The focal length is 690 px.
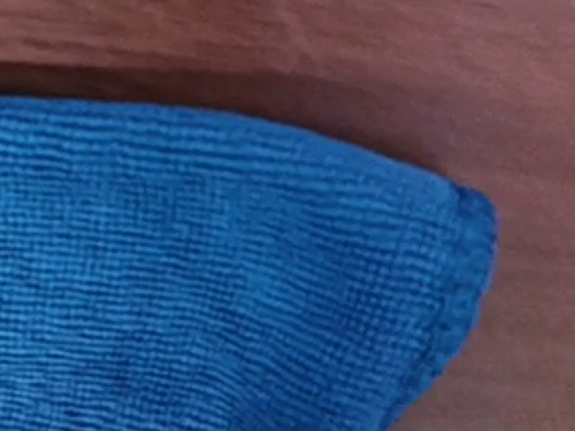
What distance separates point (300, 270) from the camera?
0.077 meters

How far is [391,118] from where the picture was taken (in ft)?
0.251

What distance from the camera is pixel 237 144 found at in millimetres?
73

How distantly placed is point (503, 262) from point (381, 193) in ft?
0.071

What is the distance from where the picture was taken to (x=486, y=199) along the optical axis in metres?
0.079

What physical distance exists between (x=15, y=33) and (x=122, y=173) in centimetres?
1.9

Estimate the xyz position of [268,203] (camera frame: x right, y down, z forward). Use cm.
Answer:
(-0.2, -0.1, 7.5)

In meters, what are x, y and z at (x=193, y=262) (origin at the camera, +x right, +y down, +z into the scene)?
(-0.011, 0.005, 0.079)

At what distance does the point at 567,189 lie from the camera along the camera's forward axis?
8.2 cm

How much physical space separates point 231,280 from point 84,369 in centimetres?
2.2

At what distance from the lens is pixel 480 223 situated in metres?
0.077

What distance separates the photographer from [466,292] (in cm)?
7.8

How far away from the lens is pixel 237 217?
0.251 feet

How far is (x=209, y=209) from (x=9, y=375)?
34 millimetres

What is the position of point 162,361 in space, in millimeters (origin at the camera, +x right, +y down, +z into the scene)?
(-15, 18, 82)

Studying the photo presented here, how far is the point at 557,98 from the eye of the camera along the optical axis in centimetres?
7.9
